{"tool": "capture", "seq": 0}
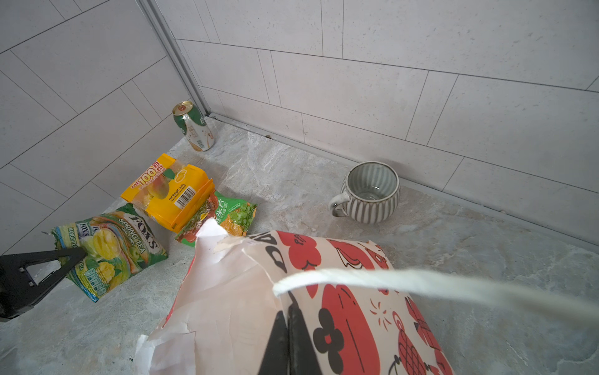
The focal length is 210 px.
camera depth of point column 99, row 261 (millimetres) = 339
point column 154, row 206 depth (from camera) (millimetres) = 432
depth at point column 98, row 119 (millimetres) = 533
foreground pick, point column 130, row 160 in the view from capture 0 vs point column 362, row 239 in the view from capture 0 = point column 362, row 239 in the view from capture 0
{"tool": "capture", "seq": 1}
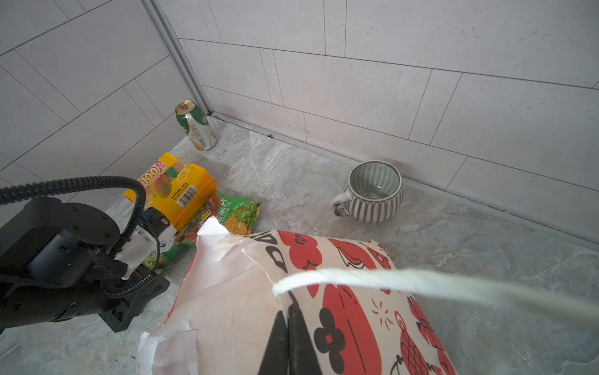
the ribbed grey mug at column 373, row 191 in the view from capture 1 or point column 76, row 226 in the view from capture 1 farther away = ribbed grey mug at column 373, row 191 in the view from capture 1
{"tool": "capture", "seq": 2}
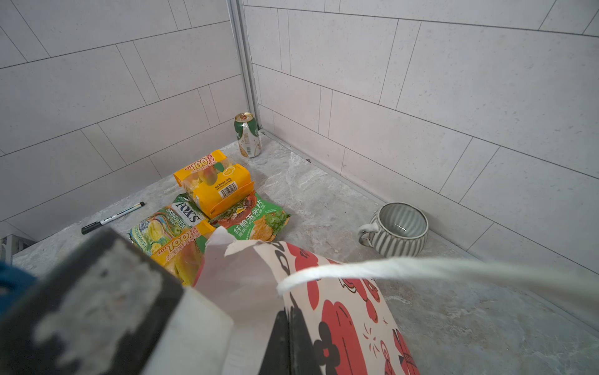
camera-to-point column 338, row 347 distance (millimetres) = 113
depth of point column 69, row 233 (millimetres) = 518
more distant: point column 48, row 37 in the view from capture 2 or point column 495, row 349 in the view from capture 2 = point column 48, row 37 in the view from capture 2
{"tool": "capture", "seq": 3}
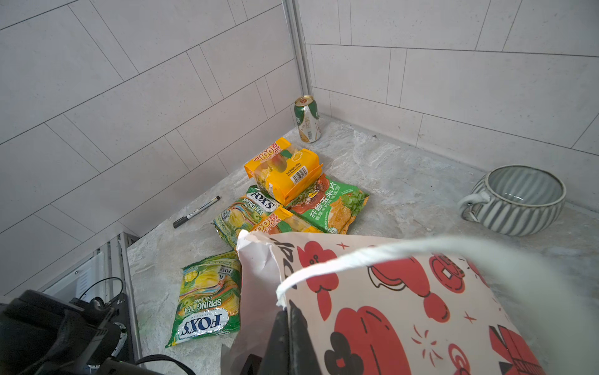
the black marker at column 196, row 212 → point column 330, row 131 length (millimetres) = 461
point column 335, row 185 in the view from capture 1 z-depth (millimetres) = 462
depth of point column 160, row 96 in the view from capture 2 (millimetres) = 592
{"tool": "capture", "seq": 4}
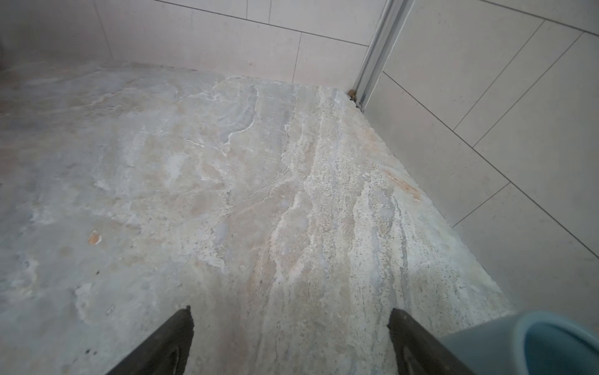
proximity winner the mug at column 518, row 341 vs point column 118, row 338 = mug at column 518, row 341
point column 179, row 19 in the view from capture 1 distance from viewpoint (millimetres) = 522
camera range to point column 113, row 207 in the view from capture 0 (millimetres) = 559
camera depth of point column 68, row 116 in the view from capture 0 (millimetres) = 489
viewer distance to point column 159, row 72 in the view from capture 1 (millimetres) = 597
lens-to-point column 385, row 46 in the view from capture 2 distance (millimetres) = 377
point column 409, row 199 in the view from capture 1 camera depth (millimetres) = 414
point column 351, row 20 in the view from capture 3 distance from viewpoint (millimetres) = 501
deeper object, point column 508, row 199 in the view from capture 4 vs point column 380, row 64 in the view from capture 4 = point column 380, row 64 in the view from capture 4
